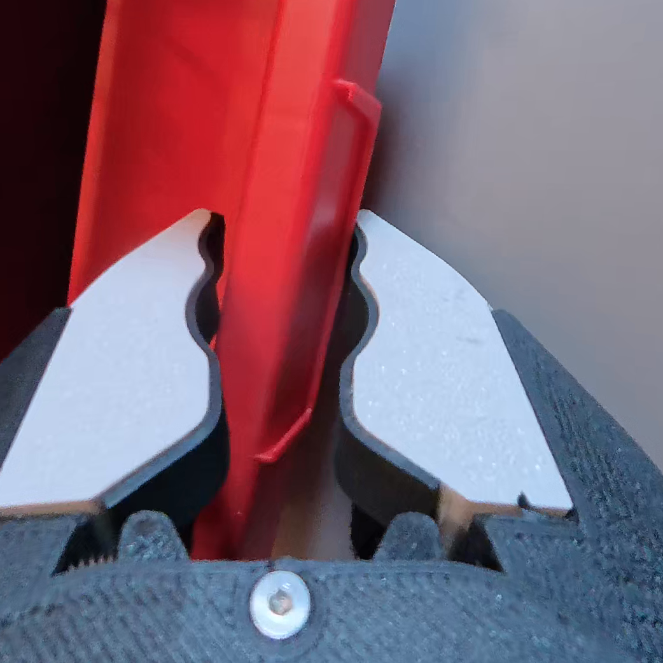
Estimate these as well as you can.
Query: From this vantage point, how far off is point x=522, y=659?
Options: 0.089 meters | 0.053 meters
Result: 0.053 meters
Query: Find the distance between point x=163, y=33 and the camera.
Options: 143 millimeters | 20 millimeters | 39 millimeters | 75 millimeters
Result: 143 millimeters
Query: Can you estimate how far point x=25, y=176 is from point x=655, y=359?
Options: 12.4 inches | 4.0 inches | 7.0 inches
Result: 7.0 inches
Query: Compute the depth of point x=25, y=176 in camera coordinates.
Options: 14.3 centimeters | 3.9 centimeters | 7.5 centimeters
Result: 14.3 centimeters
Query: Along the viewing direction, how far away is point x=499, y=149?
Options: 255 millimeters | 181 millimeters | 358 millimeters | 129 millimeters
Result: 129 millimeters
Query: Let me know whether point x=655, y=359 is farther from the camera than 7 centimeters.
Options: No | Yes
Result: Yes
